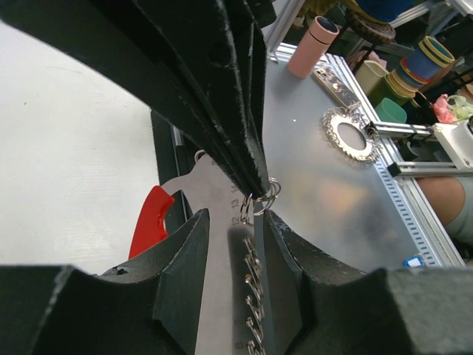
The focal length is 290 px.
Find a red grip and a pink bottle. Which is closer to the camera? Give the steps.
Red grip: at (155, 203), depth ≈ 19.5 cm
Pink bottle: at (322, 31), depth ≈ 64.9 cm
Compare the depths: 19.5 < 64.9
Closer: red grip
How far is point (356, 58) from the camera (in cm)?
239.0
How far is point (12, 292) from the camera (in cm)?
3.2
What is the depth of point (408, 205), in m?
0.66
